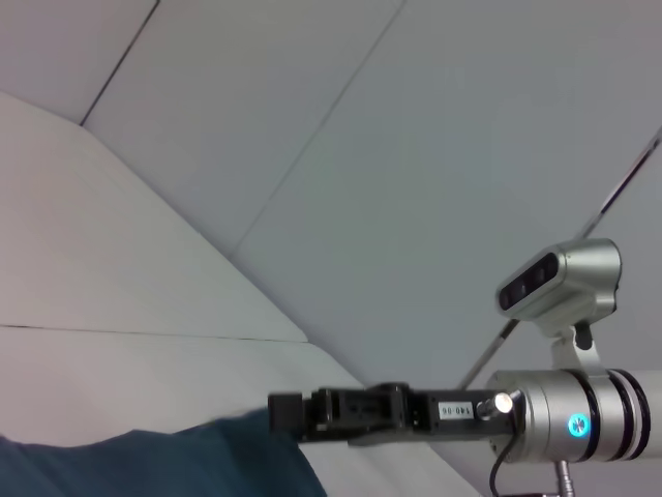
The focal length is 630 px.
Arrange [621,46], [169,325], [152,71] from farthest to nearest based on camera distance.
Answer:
[152,71]
[621,46]
[169,325]

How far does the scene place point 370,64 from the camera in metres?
0.90

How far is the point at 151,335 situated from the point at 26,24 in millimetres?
609

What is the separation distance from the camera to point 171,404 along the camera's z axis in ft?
1.58

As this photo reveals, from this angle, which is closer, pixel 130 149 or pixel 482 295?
pixel 482 295

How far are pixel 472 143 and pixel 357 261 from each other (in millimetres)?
218

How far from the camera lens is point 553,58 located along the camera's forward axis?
31.02 inches

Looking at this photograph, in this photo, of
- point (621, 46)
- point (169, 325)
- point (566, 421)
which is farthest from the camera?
point (621, 46)

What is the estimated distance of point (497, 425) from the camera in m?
0.41

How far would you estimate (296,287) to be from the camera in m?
0.91

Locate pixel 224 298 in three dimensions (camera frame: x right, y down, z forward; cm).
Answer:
(-12.3, 5.7, 78.3)

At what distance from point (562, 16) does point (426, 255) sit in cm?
34.0

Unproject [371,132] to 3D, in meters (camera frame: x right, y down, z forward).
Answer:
(0.067, -0.170, 0.883)

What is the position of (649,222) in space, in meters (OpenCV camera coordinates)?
(0.369, -0.035, 0.725)

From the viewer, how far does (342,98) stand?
0.91 metres

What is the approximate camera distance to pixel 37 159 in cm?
78.9

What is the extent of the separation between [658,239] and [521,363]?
20.9 cm

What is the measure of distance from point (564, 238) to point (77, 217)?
564 millimetres

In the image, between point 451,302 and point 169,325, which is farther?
point 451,302

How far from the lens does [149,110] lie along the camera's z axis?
1.05 metres

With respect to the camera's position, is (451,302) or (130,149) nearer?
(451,302)

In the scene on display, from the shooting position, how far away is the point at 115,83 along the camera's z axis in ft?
3.58

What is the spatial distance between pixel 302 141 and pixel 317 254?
17.1 centimetres
